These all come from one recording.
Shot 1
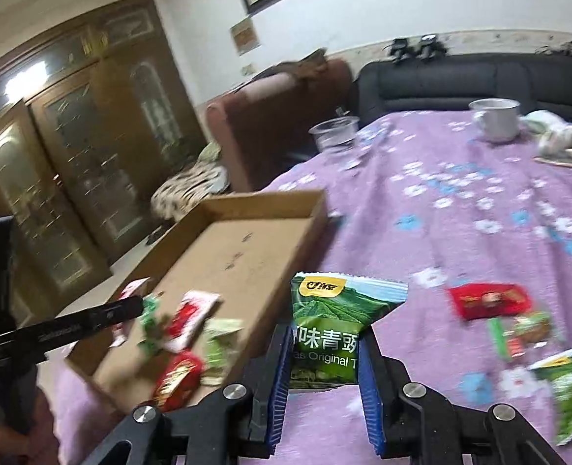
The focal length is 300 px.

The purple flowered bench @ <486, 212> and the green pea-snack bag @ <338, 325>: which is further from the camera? the purple flowered bench
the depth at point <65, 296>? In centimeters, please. approximately 229.3 centimetres
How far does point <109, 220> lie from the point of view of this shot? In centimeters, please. approximately 267.9 centimetres
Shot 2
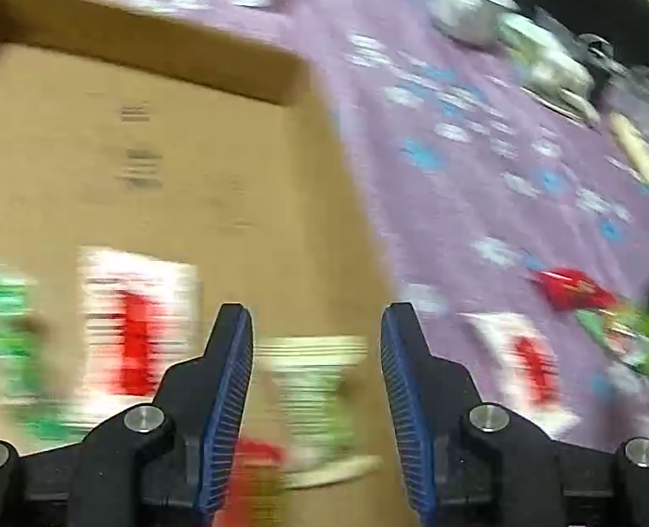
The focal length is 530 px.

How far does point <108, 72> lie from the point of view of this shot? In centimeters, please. approximately 27.0 centimetres
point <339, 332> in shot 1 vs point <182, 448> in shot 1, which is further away point <339, 332> in shot 1
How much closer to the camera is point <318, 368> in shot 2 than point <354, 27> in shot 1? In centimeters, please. 139.4 centimetres
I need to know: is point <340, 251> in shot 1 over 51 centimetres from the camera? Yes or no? no
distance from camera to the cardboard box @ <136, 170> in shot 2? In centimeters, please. approximately 23.6 centimetres
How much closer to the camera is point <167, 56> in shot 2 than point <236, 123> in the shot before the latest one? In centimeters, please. 105.3 centimetres
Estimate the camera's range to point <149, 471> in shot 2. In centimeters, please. approximately 7.5 centimetres
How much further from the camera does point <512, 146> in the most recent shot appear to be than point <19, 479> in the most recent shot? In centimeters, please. approximately 34.7 centimetres
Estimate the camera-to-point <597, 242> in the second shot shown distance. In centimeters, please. approximately 37.0 centimetres
